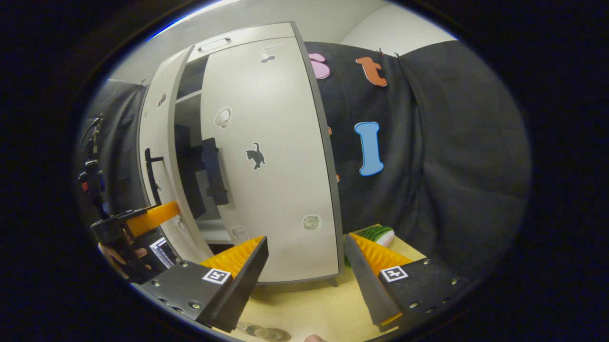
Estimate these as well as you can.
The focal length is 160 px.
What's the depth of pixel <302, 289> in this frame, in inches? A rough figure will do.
16
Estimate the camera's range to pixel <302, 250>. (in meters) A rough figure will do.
0.33
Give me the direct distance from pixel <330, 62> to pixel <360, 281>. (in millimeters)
945
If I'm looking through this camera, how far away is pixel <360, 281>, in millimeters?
83
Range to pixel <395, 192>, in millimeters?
735
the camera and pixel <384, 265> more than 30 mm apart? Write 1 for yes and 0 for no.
1
